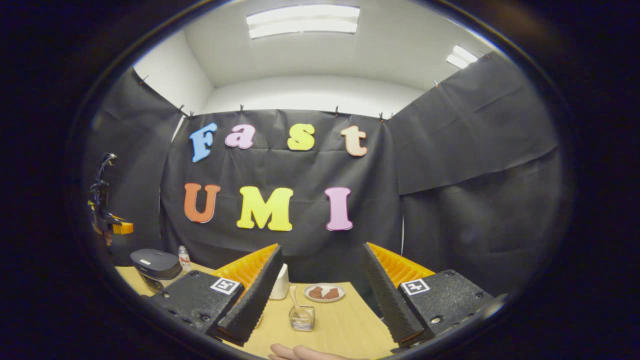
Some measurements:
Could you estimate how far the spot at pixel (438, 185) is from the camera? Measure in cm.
The camera is 74.1 centimeters from the spot at pixel (438, 185).
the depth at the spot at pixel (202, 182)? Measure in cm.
Approximately 94.5 centimeters.
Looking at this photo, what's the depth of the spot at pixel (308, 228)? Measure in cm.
Approximately 96.2 centimeters.
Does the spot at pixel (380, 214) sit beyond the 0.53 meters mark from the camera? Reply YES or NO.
YES
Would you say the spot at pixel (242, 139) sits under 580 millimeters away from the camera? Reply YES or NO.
NO
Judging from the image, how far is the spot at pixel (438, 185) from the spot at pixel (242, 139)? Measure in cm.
137.0 centimeters
